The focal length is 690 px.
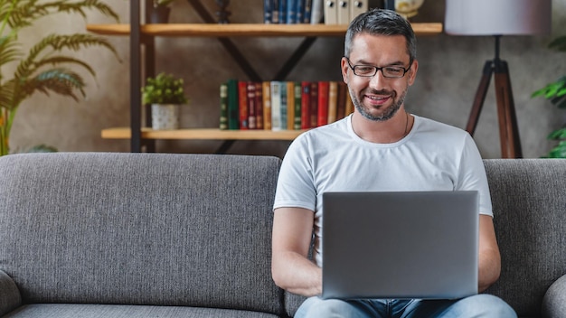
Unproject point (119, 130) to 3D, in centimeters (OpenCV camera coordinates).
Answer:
(-73, -13, 311)

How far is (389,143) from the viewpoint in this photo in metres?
1.68

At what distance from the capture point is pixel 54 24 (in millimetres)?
3371

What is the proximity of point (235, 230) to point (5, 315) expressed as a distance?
0.59 m

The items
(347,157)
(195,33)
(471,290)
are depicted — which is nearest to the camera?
(471,290)

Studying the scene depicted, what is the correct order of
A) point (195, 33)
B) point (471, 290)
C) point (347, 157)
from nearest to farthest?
point (471, 290) < point (347, 157) < point (195, 33)

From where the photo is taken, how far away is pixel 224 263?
1.77 meters

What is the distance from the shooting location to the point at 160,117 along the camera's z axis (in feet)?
10.1

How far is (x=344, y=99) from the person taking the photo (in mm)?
3057

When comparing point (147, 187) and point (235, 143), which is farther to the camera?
point (235, 143)

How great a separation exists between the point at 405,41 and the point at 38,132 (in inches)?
92.4

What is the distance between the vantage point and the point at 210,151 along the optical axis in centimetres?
345

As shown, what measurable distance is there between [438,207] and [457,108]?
218cm

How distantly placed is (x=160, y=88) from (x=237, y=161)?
1.31 meters

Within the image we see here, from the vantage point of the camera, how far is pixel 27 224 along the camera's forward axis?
1.81 metres

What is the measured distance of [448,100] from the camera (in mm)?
3350

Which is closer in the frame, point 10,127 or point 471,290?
point 471,290

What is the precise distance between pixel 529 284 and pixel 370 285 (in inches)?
25.3

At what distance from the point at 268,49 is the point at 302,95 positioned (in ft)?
1.48

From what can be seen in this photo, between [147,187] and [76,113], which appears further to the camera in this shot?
[76,113]

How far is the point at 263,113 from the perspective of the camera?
3072 millimetres

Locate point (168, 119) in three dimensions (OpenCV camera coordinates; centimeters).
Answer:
(-51, -18, 309)

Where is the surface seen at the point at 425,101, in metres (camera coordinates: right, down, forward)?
(0.69, -0.28, 3.35)
